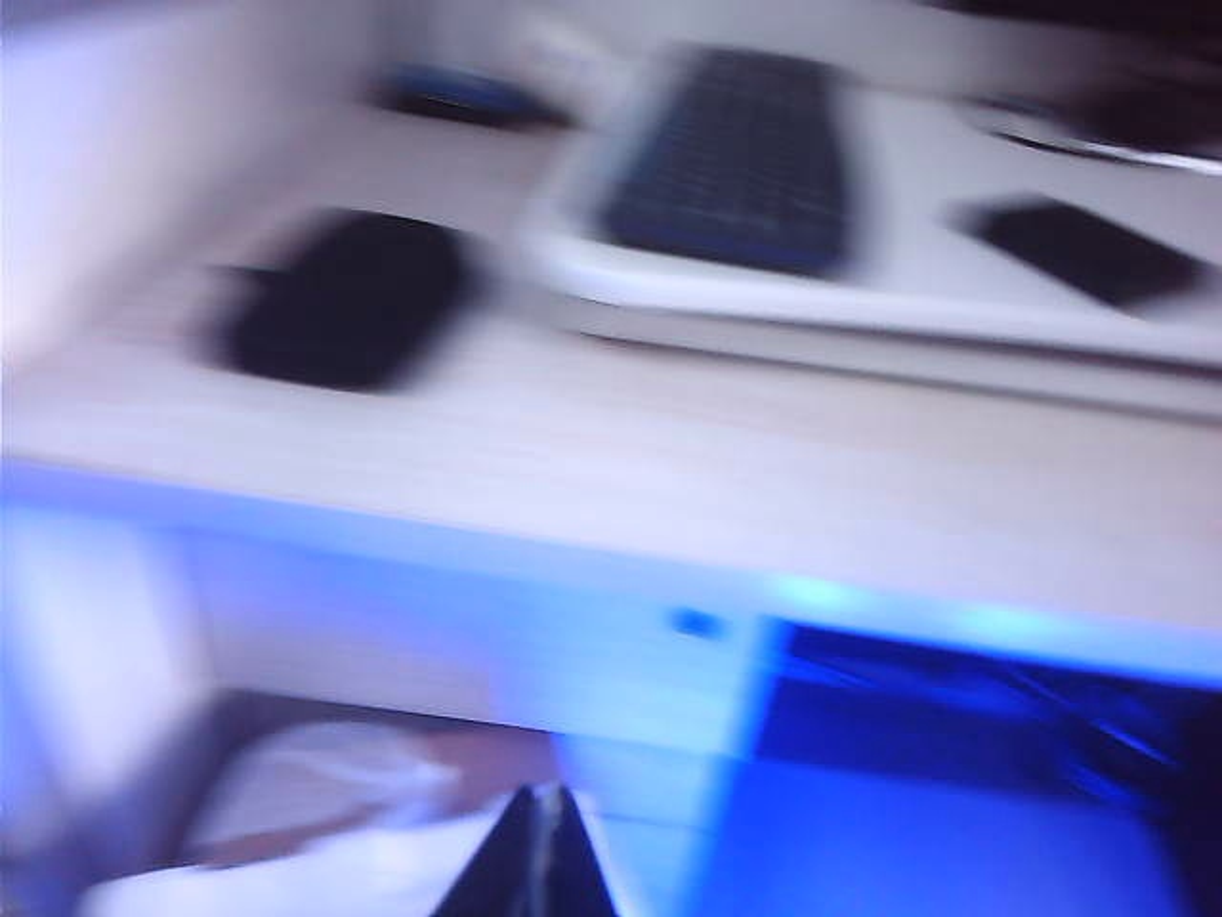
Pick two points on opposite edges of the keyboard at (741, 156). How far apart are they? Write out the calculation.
Actual size ≈ 11.8 cm
Edges: (646, 142), (844, 173)
Apparent size = √((844 - 646)² + (173 - 142)²) = 200 px
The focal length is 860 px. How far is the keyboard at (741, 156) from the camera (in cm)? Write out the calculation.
Depth = focal length × actual size / apparent size = 860 × 11.8 / 200 = 50.7 cm
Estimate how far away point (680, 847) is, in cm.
70.1
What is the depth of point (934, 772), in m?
0.999
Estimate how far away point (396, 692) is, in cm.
64.1
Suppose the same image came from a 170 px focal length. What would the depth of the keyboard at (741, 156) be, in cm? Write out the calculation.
Depth = focal length × actual size / apparent size = 170 × 11.8 / 200 = 10.0 cm
